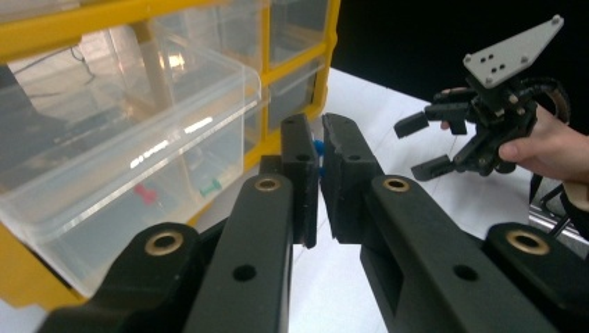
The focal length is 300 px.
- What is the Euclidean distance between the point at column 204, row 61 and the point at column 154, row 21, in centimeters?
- The distance from the point at column 204, row 61 to the point at column 154, row 21 is 5.1cm.
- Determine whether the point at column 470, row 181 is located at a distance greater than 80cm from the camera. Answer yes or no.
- No
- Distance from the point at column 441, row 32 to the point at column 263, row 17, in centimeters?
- The vector from the point at column 263, row 17 to the point at column 441, row 32 has a length of 57.1cm.
